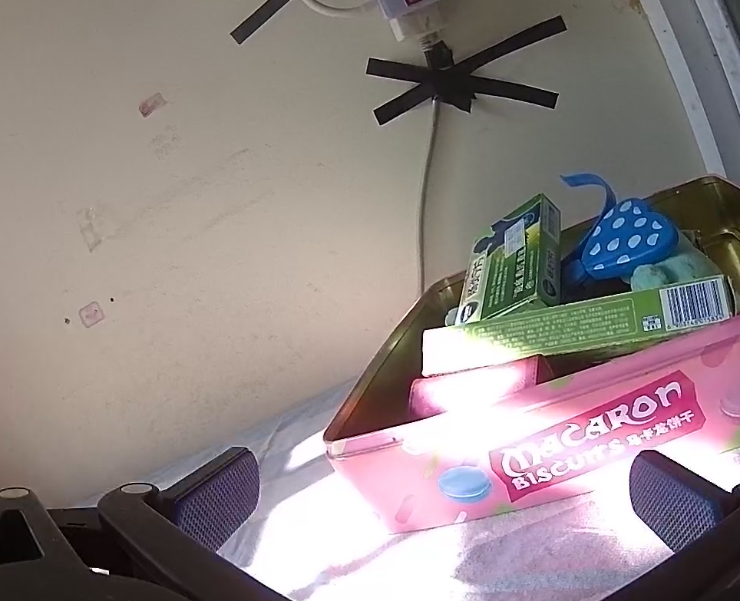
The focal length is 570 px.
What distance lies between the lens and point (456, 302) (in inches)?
23.03

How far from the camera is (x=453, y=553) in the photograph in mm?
284

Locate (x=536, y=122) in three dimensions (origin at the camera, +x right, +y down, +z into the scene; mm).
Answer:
(181, -200, 593)

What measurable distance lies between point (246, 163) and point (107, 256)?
0.208 m

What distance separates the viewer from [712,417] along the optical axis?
0.233 metres

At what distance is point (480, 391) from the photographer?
1.131 feet

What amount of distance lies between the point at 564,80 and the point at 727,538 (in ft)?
2.004

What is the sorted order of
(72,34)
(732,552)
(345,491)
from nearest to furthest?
(732,552) < (345,491) < (72,34)

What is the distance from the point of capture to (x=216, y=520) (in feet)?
0.362

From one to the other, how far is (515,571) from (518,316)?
16.4 centimetres

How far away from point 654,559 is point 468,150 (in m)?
0.485

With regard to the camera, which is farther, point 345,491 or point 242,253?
point 242,253

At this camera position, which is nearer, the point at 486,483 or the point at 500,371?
the point at 486,483

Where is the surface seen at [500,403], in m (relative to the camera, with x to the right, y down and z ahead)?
(0.062, 0.050, 0.267)

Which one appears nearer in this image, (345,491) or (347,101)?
(345,491)

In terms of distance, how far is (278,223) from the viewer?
628 mm

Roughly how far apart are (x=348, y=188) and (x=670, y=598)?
587 millimetres

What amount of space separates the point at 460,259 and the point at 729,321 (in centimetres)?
42.2

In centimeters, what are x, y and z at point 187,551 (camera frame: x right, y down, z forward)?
(-2.7, 3.5, 7.4)

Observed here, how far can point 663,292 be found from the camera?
306 mm

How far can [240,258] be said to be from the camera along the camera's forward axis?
0.638 m

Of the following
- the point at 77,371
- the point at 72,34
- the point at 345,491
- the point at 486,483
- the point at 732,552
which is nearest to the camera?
the point at 732,552

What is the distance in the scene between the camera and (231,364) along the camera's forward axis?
2.194 ft
